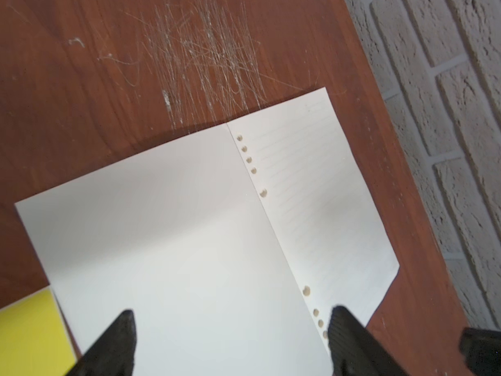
**Question:** which way to nudge the arm for the yellow notebook, left or right
**Answer:** left

**Question:** Please report the up or down distance, in the wrist camera image, between the gripper's pointing line and the yellow notebook. (in inches)
**Answer:** 1.7 inches down

**Question:** After going 0.8 inches forward, am I still short of the yellow notebook? Return a boolean.
**Answer:** false

